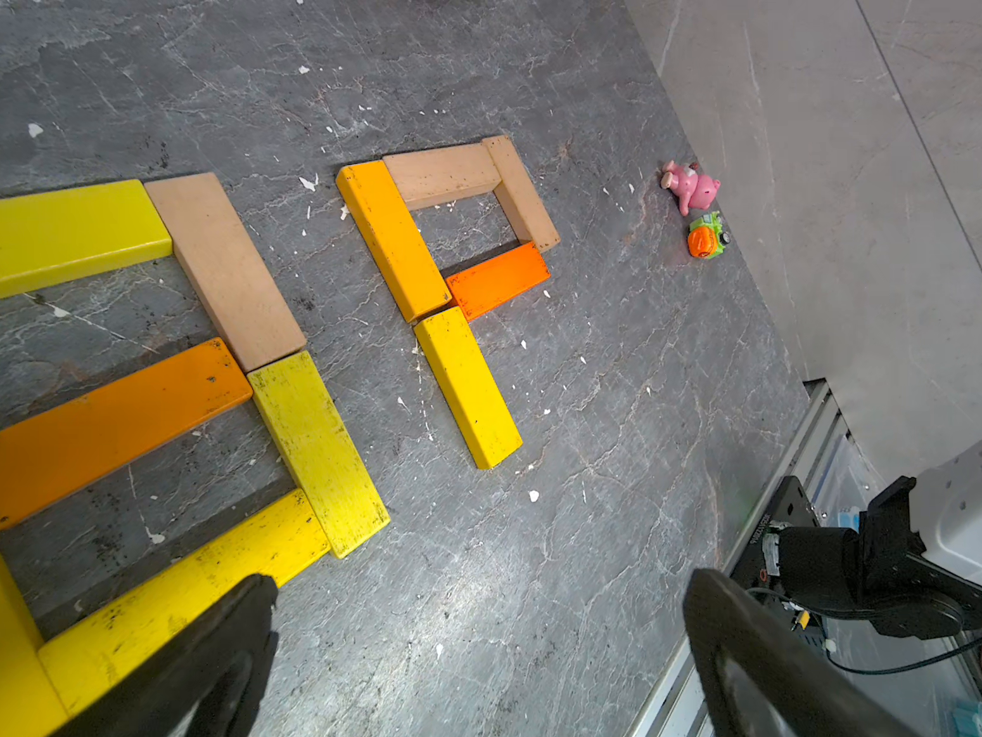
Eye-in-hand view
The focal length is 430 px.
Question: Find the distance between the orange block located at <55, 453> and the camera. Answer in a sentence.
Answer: The camera is separated from the orange block located at <55, 453> by 0.150 m.

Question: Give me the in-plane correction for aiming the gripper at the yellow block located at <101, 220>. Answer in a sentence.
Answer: In the plane at right angles to the fingers, the tool must move to align with the yellow block located at <101, 220> by 0.156 m to the left and 0.058 m up.

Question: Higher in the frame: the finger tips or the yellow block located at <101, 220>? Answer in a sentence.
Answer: In the frame, the yellow block located at <101, 220> appears higher than the finger tips.

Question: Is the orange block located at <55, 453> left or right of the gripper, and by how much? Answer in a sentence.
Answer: The left/right displacement of the orange block located at <55, 453> relative to the tool tip is 0.151 m to the left.

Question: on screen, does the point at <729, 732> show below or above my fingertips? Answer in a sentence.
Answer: The point at <729, 732> appears below the fingertips in the picture.

